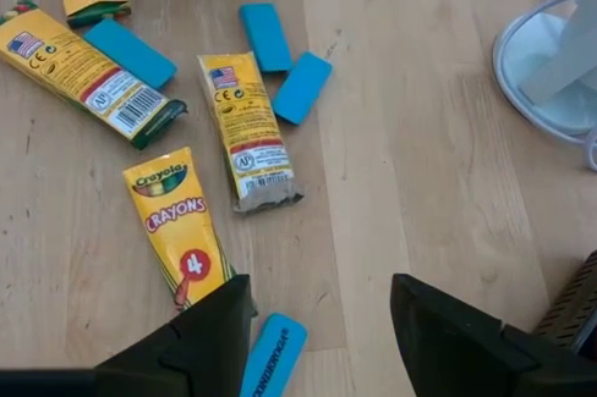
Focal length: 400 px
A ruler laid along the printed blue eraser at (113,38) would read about 0.050 m.
